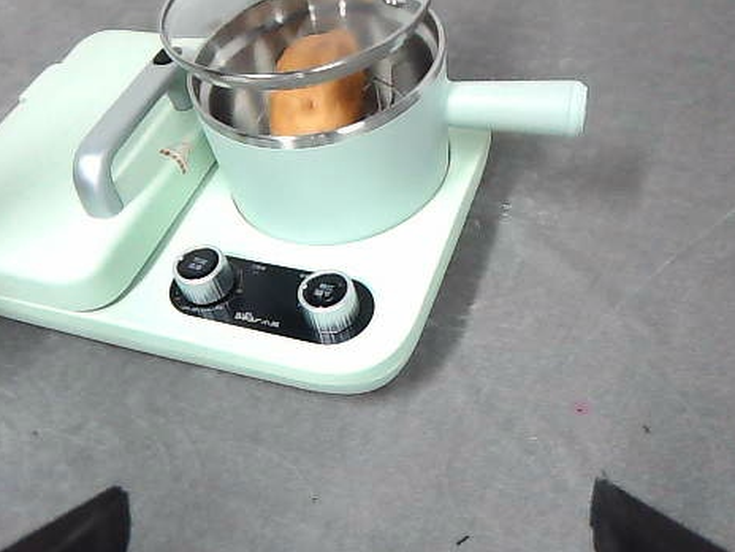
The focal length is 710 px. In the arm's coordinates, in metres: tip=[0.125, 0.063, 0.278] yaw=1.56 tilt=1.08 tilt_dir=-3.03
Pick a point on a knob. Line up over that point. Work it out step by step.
Knob: at (205, 275)
Where the gripper would land: below the picture
Offset right in the picture ≈ -0.133 m
Offset up in the picture ≈ 0.247 m
Picture right, in the arm's axes = (cos(yaw), sin(yaw)) = (cos(1.56), sin(1.56)) = (0.011, 1.000)
Picture up, in the arm's axes = (-sin(yaw), cos(yaw)) = (-1.000, 0.011)
Move = offset right × picture right + offset up × picture up = -0.133 × (0.011, 1.000) + 0.247 × (-1.000, 0.011) = (-0.248, -0.130) m
Goal = tip + move = (0.125, 0.063) + (-0.248, -0.130) = (-0.123, -0.067) m
Length of the move = √((-0.248)² + (-0.130)²) = 0.280 m
Lined up before the move (within 0.02 m)? 0.280 ≥ 0.02, so no
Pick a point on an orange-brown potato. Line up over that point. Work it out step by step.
Orange-brown potato: at (331, 105)
Where the gripper would land: below the picture
Offset right in the picture ≈ -0.044 m
Offset up in the picture ≈ 0.319 m
Picture right, in the arm's axes = (cos(yaw), sin(yaw)) = (cos(1.56), sin(1.56)) = (0.011, 1.000)
Picture up, in the arm's axes = (-sin(yaw), cos(yaw)) = (-1.000, 0.011)
Move = offset right × picture right + offset up × picture up = -0.044 × (0.011, 1.000) + 0.319 × (-1.000, 0.011) = (-0.319, -0.040) m
Goal = tip + move = (0.125, 0.063) + (-0.319, -0.040) = (-0.194, 0.023) m
Length of the move = √((-0.319)² + (-0.040)²) = 0.321 m
Lined up before the move (within 0.02 m)? 0.321 ≥ 0.02, so no
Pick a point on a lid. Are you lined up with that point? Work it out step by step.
Lid: at (249, 7)
Where the gripper would land: below the picture
Offset right in the picture ≈ -0.084 m
Offset up in the picture ≈ 0.362 m
Picture right, in the arm's axes = (cos(yaw), sin(yaw)) = (cos(1.56), sin(1.56)) = (0.011, 1.000)
Picture up, in the arm's axes = (-sin(yaw), cos(yaw)) = (-1.000, 0.011)
Move = offset right × picture right + offset up × picture up = -0.084 × (0.011, 1.000) + 0.362 × (-1.000, 0.011) = (-0.363, -0.080) m
Goal = tip + move = (0.125, 0.063) + (-0.363, -0.080) = (-0.238, -0.017) m
Length of the move = √((-0.363)² + (-0.080)²) = 0.372 m
Lined up (within 0.02 m)? 0.372 ≥ 0.02, so no
